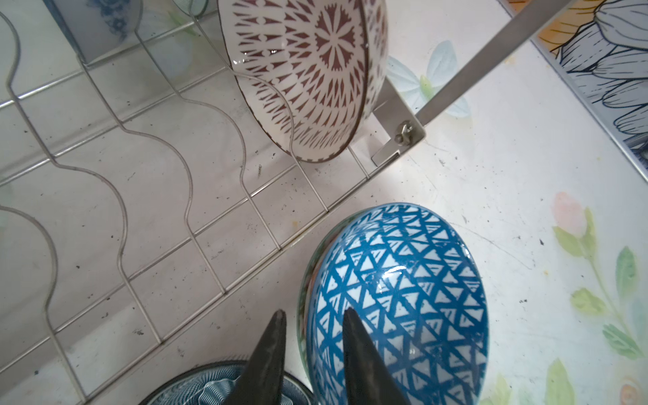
Is the red-patterned bowl at pixel column 308, row 77 or pixel column 493, row 206 the nearer one?
a. the red-patterned bowl at pixel column 308, row 77
b. pixel column 493, row 206
a. the red-patterned bowl at pixel column 308, row 77
depth from camera for pixel column 411, row 274
a. 91 mm
b. 250 mm
c. 151 mm
c. 151 mm
Give me the range from the camera to pixel column 563, row 201.
a. 239 mm
b. 522 mm
a. 239 mm
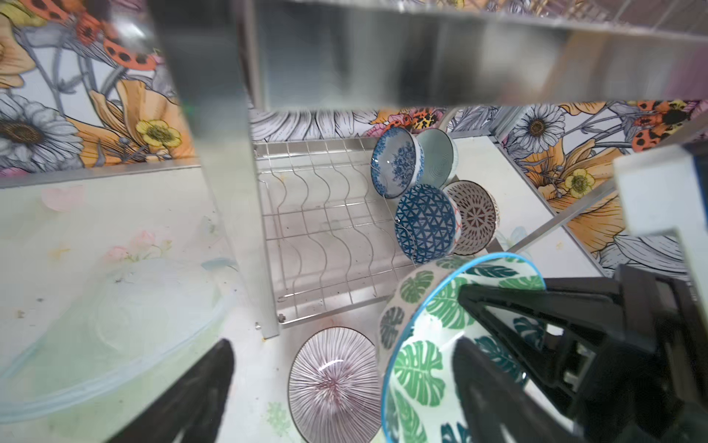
Is pixel column 320, row 296 or pixel column 437, row 309 the nearer one?
a. pixel column 437, row 309
b. pixel column 320, row 296
a. pixel column 437, row 309
depth from camera for the striped bowl at pixel column 333, row 383
a. 318 mm
b. 66 mm
c. 30 mm
d. 145 mm
a. 318 mm
Give me the range from the camera to pixel column 482, row 223.
a. 801 mm
b. 378 mm
b. 378 mm
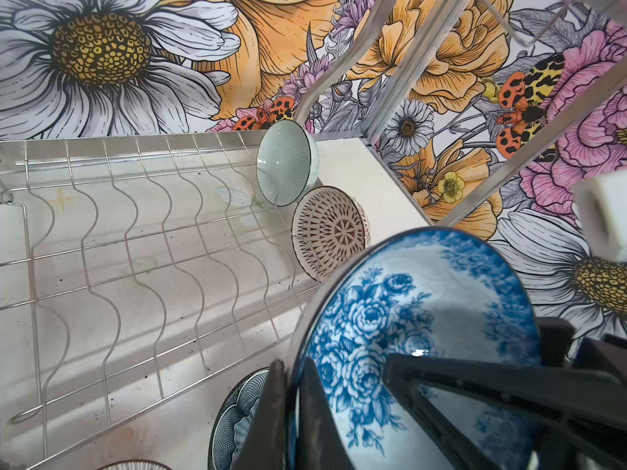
Is pixel column 503, row 181 or the mint bowl at pixel column 284, row 163 the nearer one?
a. pixel column 503, row 181
b. the mint bowl at pixel column 284, row 163
a. pixel column 503, row 181
depth from camera for pixel column 424, row 71
a. 1139 mm
b. 592 mm
b. 592 mm
Give me the range from the camera to pixel column 328, row 328.
a. 208 mm
b. 128 mm
b. 128 mm
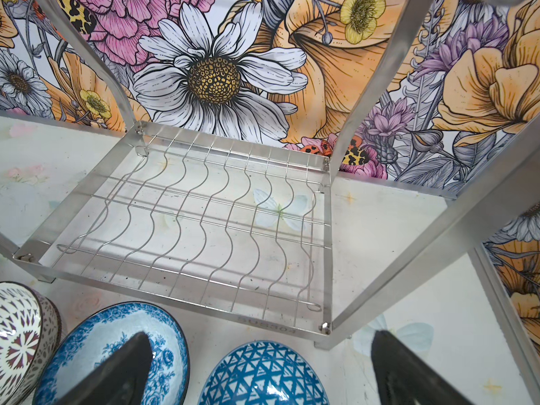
Is the triangle bowl at pixel column 259, row 378 or pixel column 207, row 348 the nearer one?
a. the triangle bowl at pixel column 259, row 378
b. pixel column 207, row 348
a. the triangle bowl at pixel column 259, row 378
depth from camera for the floral bowl at pixel column 102, row 336
a. 80 mm
b. 213 mm
c. 348 mm
d. 131 mm
b. 213 mm
Give me the range from the camera to pixel column 184, row 158.
a. 910 mm
b. 114 mm
c. 455 mm
d. 228 mm
c. 455 mm
